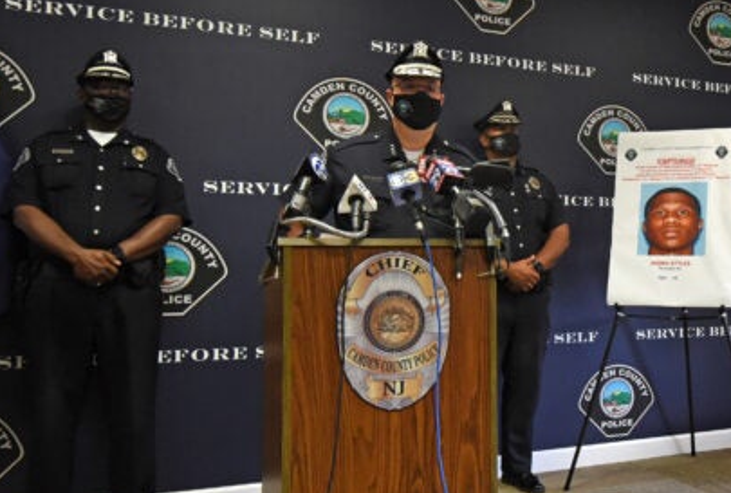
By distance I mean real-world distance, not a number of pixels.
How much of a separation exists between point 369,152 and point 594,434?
2.11m

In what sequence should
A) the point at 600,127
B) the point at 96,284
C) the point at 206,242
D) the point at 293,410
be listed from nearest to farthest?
1. the point at 293,410
2. the point at 96,284
3. the point at 206,242
4. the point at 600,127

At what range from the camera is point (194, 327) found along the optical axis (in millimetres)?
3088

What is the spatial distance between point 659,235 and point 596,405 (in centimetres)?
106

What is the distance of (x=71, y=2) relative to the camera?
3.02 meters

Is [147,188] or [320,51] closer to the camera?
[147,188]

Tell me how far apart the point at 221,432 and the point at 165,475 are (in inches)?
11.7

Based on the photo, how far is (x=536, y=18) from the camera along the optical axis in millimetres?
3687

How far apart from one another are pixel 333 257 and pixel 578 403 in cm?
259

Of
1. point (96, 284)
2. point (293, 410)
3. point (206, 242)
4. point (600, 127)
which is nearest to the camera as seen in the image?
point (293, 410)

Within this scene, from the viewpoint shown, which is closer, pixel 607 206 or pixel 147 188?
pixel 147 188

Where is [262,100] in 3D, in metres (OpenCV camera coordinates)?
(-0.48, -0.70, 3.22)

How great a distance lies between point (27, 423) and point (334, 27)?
7.39 feet

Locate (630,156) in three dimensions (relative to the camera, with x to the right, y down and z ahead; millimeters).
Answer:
(1396, -472, 3365)

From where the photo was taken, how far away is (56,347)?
105 inches

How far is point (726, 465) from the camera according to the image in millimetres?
3516

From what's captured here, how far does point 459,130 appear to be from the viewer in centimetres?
350

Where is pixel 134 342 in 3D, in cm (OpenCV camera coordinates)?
(-92, 39, 272)

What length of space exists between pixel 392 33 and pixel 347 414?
241 centimetres

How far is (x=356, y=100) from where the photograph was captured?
3342mm

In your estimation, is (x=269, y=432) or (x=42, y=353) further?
(x=42, y=353)

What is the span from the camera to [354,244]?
1.54 m

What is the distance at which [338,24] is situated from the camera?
10.9 ft
